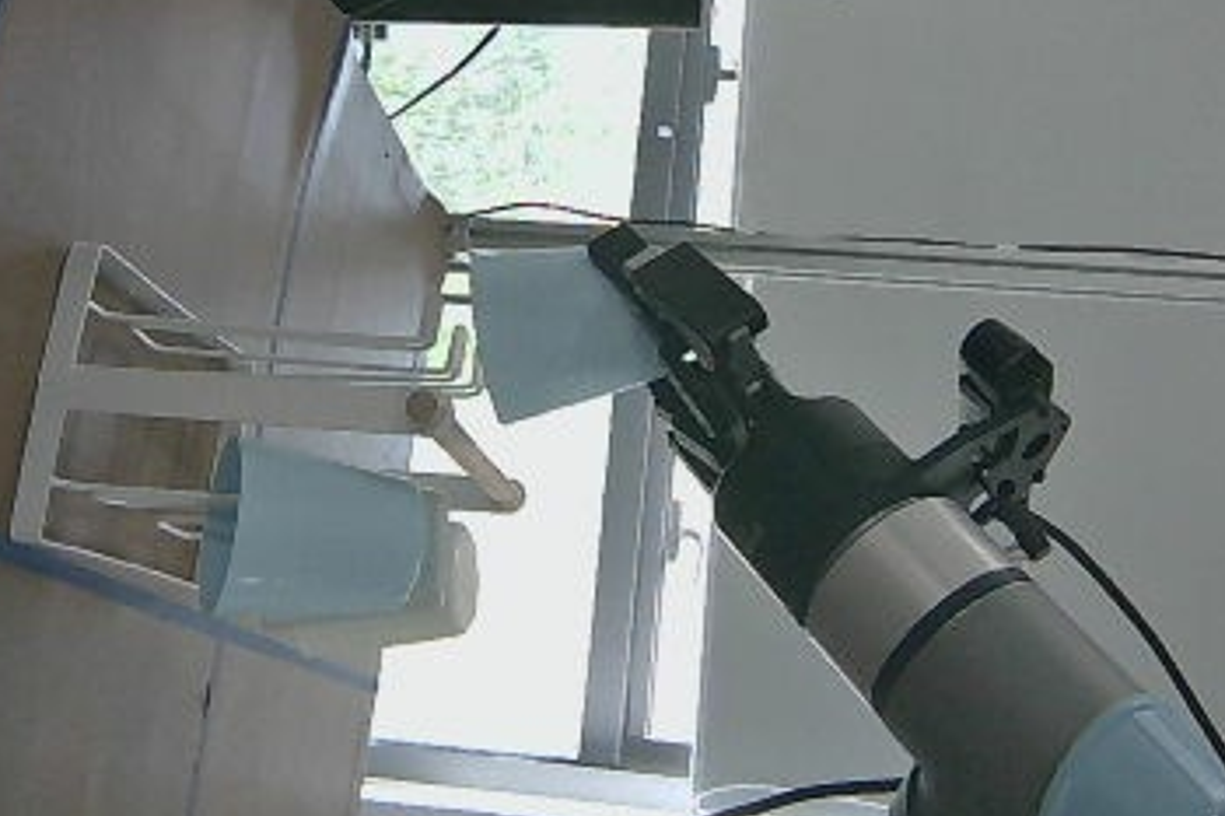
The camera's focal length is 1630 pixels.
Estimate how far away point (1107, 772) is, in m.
0.466
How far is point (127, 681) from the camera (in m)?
0.808
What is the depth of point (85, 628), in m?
0.758
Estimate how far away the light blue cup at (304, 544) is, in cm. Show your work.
Physical span ≈ 9.2 cm
Edge pixels: (208, 521), (419, 573)
Apparent span = √((419 − 208)² + (573 − 521)²) = 217 px
Depth = focal length × physical span / apparent span = 1630 × 9.2 / 217 = 69.1 cm
